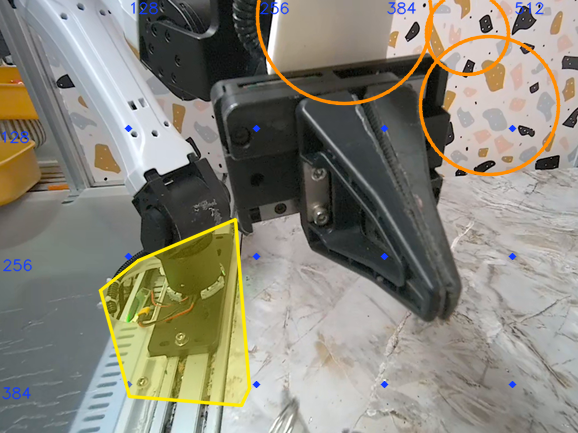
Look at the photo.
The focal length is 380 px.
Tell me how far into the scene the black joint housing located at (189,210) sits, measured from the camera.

39.4 cm

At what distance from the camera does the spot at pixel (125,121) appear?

38.1 cm

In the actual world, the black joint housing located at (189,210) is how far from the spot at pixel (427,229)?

31.5 cm

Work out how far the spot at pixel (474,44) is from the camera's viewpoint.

65.7 cm

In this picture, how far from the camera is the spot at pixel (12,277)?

54.1 cm

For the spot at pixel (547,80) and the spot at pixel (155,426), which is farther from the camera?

the spot at pixel (547,80)

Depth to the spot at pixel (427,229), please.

11.1 cm

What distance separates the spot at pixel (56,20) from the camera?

37.2 cm

